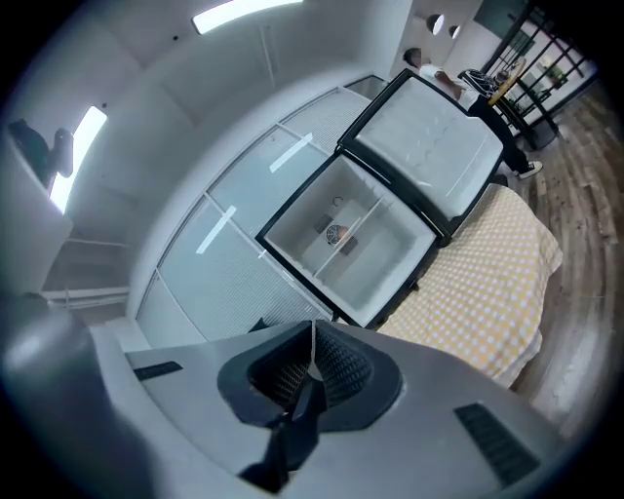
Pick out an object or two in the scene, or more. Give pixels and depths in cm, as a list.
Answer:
- fridge (366, 245): 62.2 cm

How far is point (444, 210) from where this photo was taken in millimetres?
340

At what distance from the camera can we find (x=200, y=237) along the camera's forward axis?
1.264 m

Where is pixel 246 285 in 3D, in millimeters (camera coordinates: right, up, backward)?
(-589, -296, -1202)

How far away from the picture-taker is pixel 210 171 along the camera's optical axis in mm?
1311

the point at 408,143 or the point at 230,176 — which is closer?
the point at 408,143

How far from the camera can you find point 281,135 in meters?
1.326

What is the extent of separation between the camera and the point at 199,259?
1.244m

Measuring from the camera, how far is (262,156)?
4.299 feet

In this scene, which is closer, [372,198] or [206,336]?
[372,198]

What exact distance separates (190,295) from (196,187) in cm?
116.6

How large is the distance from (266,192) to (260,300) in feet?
3.182

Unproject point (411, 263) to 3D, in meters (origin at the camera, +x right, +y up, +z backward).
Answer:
(0.318, -0.040, -0.426)

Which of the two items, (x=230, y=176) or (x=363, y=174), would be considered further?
(x=230, y=176)

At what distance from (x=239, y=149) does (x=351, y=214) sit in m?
1.519

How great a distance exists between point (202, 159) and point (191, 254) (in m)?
1.130

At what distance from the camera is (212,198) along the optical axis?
1.295m

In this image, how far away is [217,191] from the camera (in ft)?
4.267
